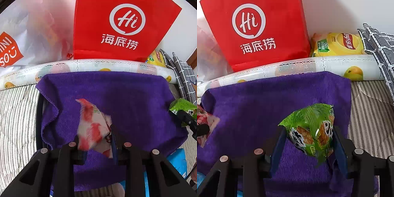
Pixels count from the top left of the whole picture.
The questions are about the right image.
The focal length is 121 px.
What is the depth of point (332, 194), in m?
0.096
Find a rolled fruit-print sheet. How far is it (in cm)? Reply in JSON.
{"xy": [310, 65], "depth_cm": 23.0}
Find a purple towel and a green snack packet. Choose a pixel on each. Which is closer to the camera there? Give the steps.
Purple towel: at (263, 103), depth ~ 23.4 cm
Green snack packet: at (312, 130), depth ~ 9.7 cm
Comparison: 9.7 < 23.4
Closer to the camera: green snack packet
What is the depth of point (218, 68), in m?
0.284
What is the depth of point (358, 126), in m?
0.185
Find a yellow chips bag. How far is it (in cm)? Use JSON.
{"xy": [337, 44], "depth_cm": 27.6}
